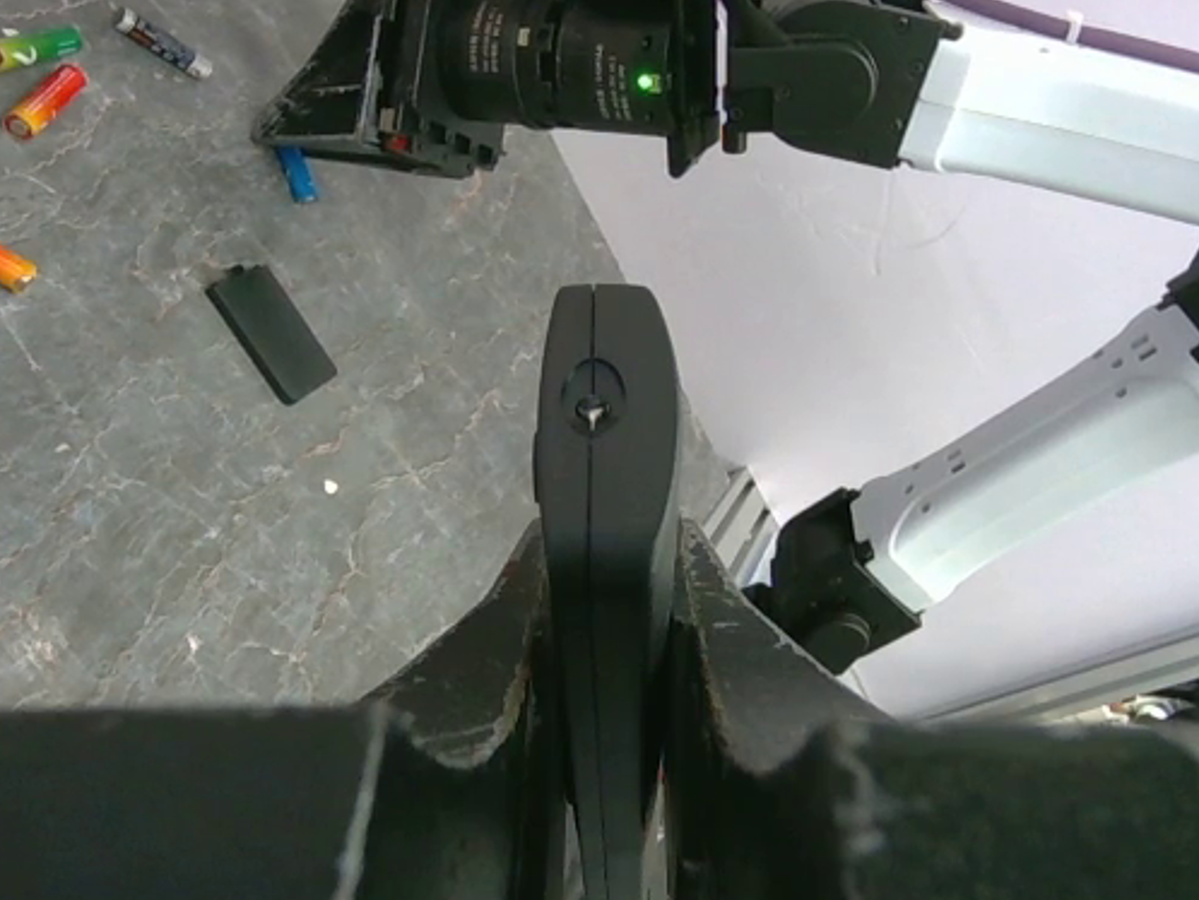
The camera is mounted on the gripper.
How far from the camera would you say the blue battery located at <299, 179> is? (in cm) 45.0cm
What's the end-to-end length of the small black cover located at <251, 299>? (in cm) 5.7cm
